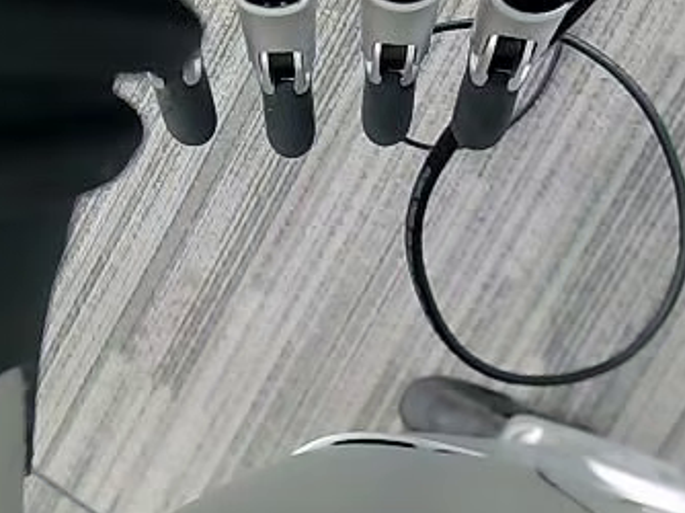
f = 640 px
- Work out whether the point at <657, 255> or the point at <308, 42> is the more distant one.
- The point at <657, 255>
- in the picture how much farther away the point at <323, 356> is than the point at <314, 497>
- 49.5 centimetres
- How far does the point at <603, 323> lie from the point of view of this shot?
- 60.7 centimetres
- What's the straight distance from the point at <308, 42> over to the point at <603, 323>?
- 51.1 centimetres
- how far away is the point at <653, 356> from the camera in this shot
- 60.0 centimetres
